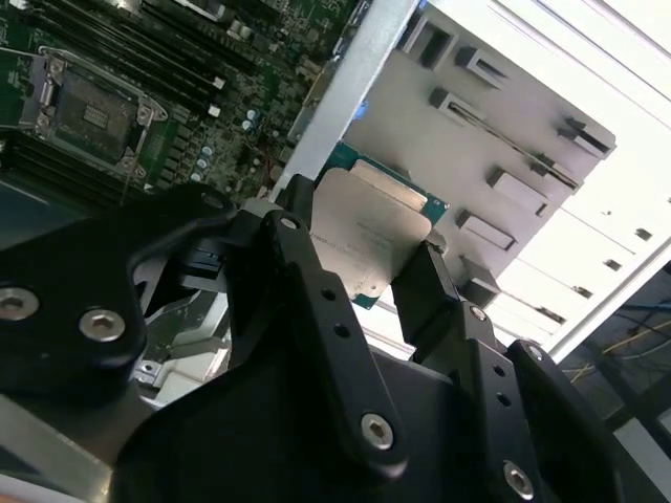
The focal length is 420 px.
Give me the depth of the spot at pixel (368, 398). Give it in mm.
Its depth is about 66 mm.

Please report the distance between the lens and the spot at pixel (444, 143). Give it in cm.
It's about 35.9 cm away.

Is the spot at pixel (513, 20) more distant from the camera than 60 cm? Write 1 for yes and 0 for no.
0

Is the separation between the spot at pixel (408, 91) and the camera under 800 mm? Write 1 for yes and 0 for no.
1

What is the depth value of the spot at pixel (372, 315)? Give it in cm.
The spot at pixel (372, 315) sits about 45.3 cm away.

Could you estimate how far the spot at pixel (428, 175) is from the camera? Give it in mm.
That's 373 mm.

